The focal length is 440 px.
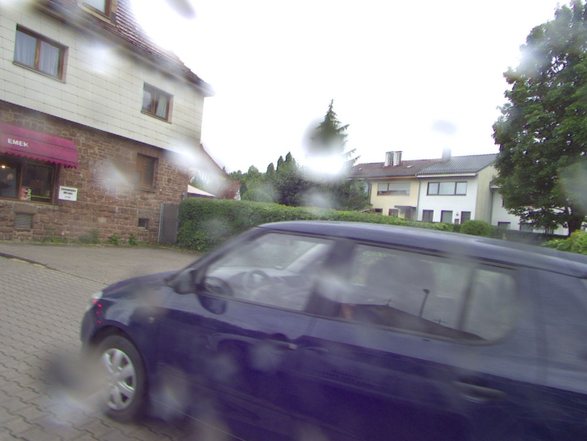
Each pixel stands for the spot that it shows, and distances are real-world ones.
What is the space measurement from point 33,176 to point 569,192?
25.9m

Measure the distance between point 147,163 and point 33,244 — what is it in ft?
19.8

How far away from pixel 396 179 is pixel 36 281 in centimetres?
4242

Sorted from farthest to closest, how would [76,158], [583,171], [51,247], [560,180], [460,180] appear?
[460,180] → [560,180] → [583,171] → [76,158] → [51,247]

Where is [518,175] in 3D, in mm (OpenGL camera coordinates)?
(12892, 2485, -25395)

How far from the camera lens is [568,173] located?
22.8 meters

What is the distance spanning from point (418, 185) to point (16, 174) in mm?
37715

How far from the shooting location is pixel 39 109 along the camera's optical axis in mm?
13337

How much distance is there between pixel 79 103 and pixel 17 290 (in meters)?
9.50

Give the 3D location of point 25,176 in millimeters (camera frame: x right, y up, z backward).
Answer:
(-9651, 1501, -15926)

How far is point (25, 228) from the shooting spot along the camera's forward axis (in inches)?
524

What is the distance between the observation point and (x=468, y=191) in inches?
1604

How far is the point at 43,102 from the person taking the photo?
44.1 ft

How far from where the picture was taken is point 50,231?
13886mm

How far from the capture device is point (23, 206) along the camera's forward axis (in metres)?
13.2

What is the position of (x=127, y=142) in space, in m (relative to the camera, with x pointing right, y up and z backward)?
(-6.14, 2.77, -16.48)

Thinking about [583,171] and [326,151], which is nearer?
[583,171]

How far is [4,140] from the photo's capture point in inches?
474

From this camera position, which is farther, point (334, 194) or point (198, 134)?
point (334, 194)

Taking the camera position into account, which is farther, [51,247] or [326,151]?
[326,151]

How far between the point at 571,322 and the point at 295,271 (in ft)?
7.79

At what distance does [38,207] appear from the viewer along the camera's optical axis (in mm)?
13567

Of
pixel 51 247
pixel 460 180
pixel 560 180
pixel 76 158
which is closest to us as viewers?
pixel 51 247
